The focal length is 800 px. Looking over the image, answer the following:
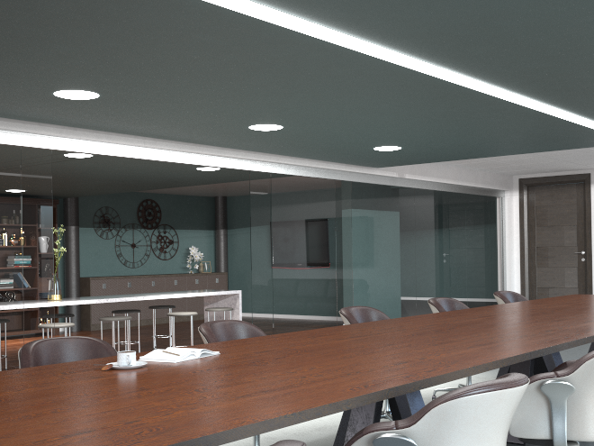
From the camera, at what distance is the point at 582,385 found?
9.31 ft

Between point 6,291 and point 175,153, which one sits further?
point 175,153

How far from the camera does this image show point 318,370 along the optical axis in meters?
2.69

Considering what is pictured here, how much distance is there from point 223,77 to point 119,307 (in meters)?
9.16

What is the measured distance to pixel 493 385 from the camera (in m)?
2.02

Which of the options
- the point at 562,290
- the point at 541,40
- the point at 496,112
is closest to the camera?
the point at 541,40

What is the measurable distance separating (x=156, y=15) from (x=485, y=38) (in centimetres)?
141

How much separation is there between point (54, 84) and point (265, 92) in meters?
1.14

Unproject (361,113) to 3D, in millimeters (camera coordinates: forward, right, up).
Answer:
(5325, 430, 723)

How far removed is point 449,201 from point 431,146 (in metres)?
3.25

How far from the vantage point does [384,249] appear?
8.92 meters

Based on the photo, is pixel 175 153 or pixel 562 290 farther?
pixel 562 290

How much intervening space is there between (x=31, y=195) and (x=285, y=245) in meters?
2.68

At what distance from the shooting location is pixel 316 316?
26.1 feet

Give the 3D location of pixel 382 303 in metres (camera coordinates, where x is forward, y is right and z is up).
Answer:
(8.84, 0.95, -0.89)

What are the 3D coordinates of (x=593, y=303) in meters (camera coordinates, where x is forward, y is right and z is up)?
(5.83, 2.21, -0.60)

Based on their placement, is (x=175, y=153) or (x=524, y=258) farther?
(x=524, y=258)

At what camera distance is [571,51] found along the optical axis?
3724 millimetres

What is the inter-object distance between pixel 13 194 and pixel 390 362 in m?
3.55

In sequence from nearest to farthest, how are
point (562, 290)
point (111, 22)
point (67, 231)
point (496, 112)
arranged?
point (111, 22) < point (496, 112) < point (562, 290) < point (67, 231)

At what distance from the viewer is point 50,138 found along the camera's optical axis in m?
5.73

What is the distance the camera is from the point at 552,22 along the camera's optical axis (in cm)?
324

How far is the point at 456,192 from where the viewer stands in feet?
33.5
